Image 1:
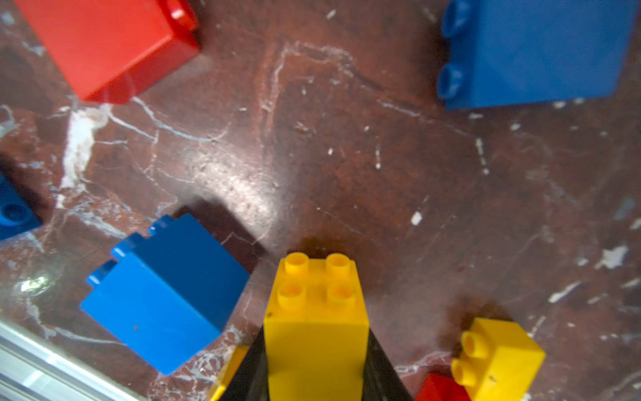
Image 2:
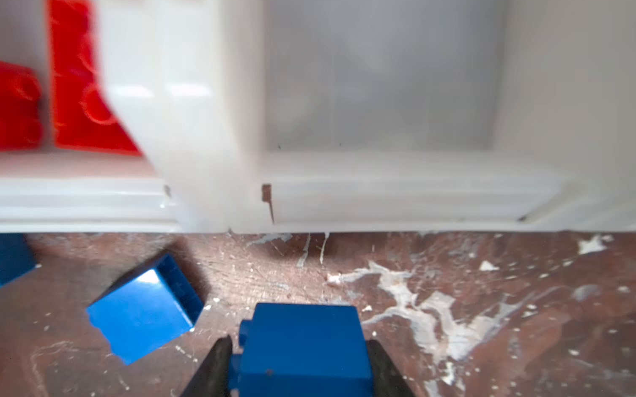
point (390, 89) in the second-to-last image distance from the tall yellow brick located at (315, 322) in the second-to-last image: 77 millimeters
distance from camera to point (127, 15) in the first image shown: 65 millimeters
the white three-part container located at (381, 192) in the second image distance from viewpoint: 90 millimeters
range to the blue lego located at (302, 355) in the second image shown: 87 millimeters
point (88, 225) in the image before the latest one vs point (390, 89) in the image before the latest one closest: point (390, 89) in the image before the latest one
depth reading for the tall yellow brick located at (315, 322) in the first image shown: 68 millimeters
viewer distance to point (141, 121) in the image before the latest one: 88 millimeters
